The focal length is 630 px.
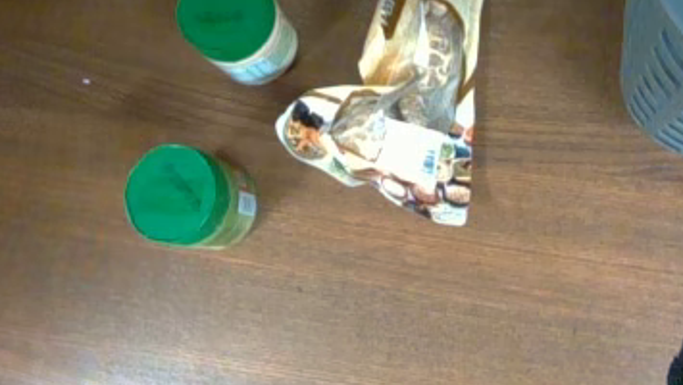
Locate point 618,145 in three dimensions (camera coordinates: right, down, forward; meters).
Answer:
(0.195, -0.034, 0.433)

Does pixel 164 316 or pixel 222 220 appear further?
pixel 164 316

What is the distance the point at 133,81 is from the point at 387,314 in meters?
0.29

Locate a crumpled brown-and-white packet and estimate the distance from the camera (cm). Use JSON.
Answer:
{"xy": [418, 85], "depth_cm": 43.8}

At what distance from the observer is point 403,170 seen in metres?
0.43

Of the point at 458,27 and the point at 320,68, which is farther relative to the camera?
the point at 320,68

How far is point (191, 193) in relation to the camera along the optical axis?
410 mm

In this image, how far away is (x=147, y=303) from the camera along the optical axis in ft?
1.64

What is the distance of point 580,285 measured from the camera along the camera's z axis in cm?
42.8

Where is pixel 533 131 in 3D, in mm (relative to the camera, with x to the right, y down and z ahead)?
(140, -44, 448)

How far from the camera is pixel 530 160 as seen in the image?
1.463 feet

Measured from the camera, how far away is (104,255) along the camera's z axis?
0.51 meters

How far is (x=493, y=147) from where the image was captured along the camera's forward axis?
45.3 centimetres

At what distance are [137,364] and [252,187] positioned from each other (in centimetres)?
16.3

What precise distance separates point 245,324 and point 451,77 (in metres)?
0.24

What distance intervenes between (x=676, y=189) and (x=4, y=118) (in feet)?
1.79

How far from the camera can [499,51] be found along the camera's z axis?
0.46 meters

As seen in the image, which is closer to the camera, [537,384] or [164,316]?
[537,384]
